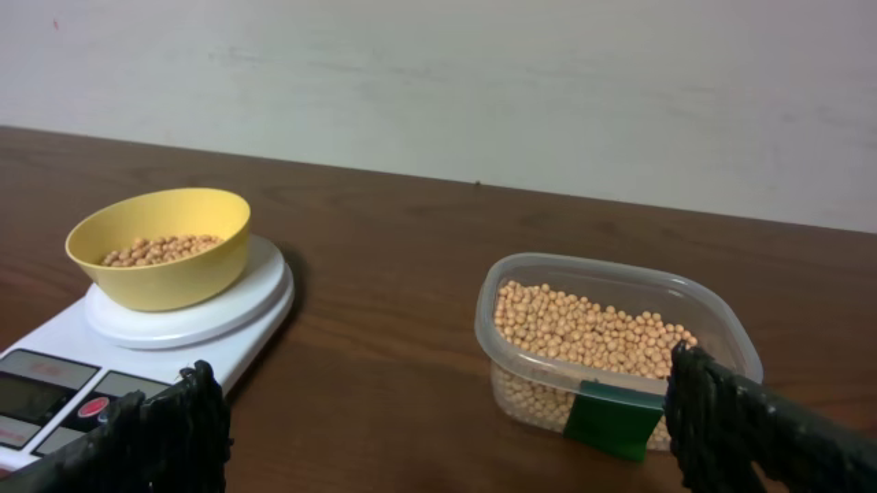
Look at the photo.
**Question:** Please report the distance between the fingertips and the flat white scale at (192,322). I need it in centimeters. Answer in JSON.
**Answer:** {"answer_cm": 26.4}

